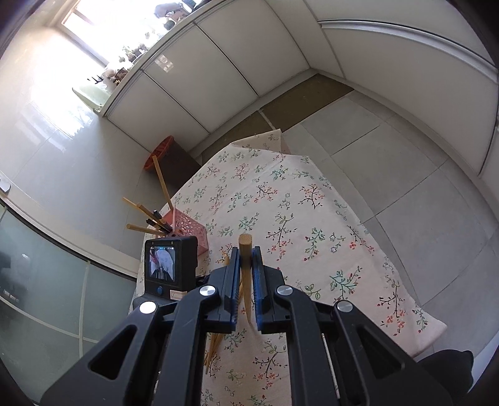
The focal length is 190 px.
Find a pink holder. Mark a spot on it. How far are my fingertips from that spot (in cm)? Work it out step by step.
Where the fingertips would meet: pixel (247, 259), depth ≈ 12.9 cm
Pink holder: pixel (179, 220), depth ≈ 38.8 cm
Forward = object depth − fingertip depth = 38.8 − 12.9 = 25.9 cm
Right of the fingertips ≈ -14.2 cm
Down from the fingertips ≈ -0.7 cm
Straight-line distance = √(forward² + right² + down²) = √(25.9² + (-14.2)² + (-0.7)²) = 29.5 cm
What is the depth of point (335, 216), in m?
0.280
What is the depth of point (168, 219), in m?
0.411
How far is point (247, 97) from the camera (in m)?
1.071
